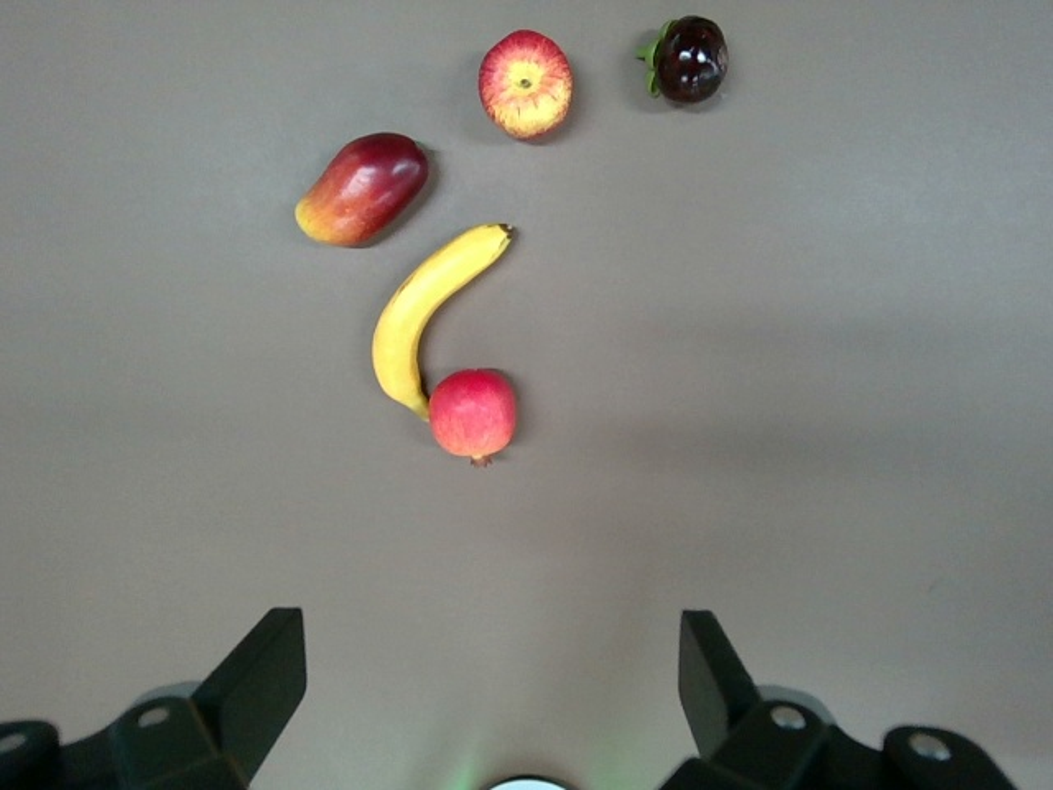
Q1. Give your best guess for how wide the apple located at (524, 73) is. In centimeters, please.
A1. From the image, the width of the apple located at (524, 73) is estimated at 7.0 centimeters.

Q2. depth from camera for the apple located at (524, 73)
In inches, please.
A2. The apple located at (524, 73) has a depth from the camera of 18.8 inches.

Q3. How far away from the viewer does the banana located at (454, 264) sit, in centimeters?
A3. Looking through the camera, the banana located at (454, 264) is about 54.1 centimeters away.

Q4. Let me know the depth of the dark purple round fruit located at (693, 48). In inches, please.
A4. The distance from the camera to the dark purple round fruit located at (693, 48) is 18.8 inches.

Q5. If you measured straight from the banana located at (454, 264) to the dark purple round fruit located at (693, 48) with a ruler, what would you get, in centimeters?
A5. Measured point to point, the banana located at (454, 264) and the dark purple round fruit located at (693, 48) are 24.8 centimeters apart.

